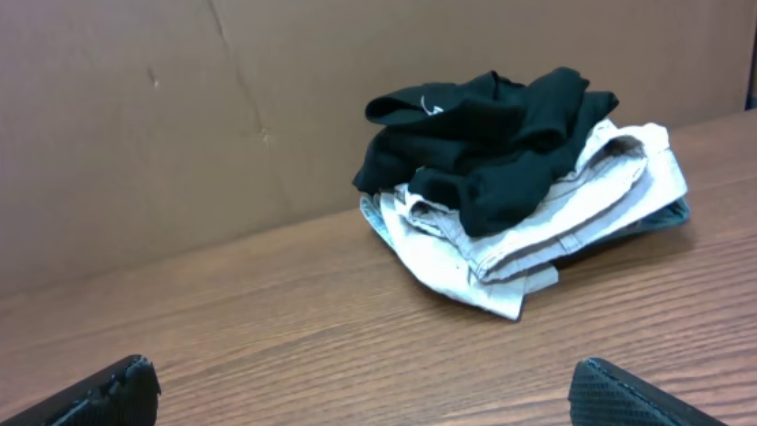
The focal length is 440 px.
Relative to the hand, does the black garment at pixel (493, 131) fall on the left or right? Answer: right
Let me know the depth of the black garment. In cm, please. Just the number. Answer: 38.7
